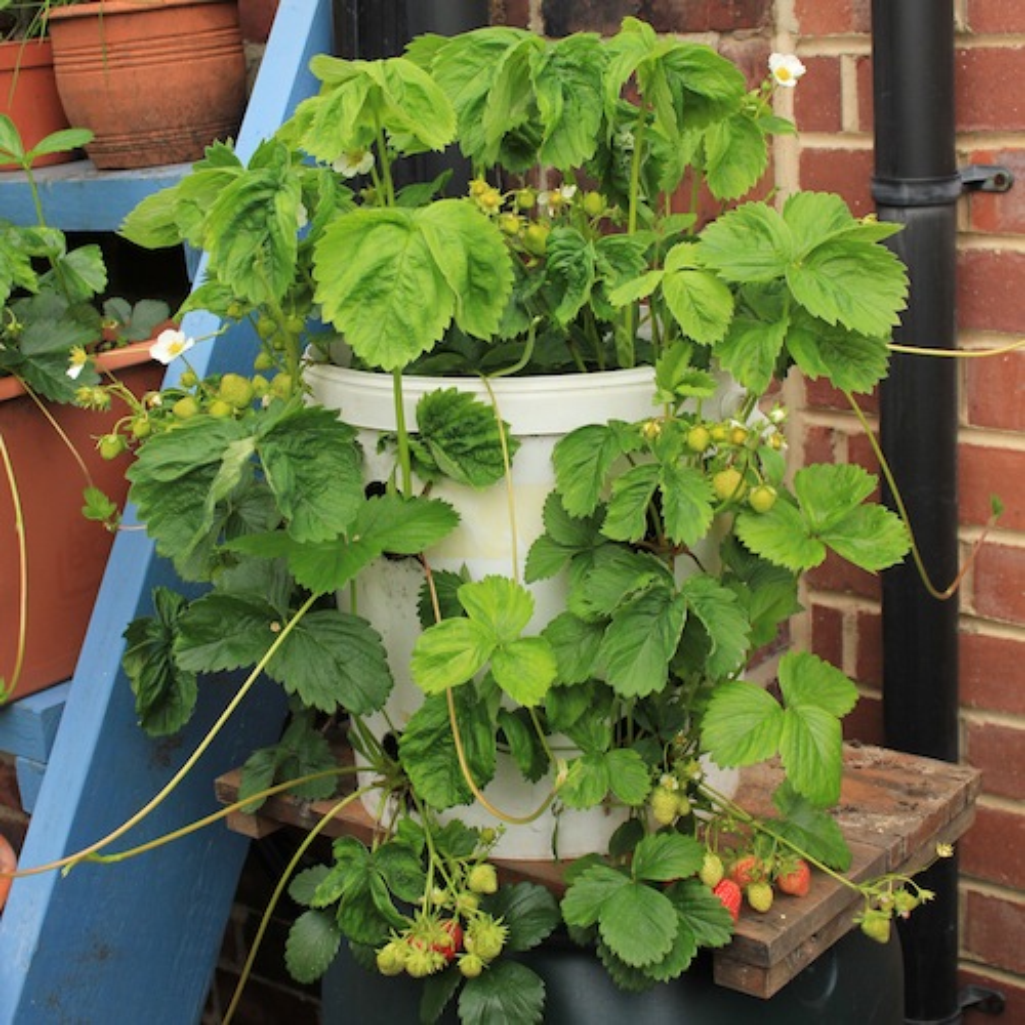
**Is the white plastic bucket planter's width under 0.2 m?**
no

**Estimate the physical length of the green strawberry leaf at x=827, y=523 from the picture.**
0.13 m

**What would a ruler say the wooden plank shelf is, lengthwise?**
0.59 m

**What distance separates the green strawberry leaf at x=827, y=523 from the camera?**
2.15 m

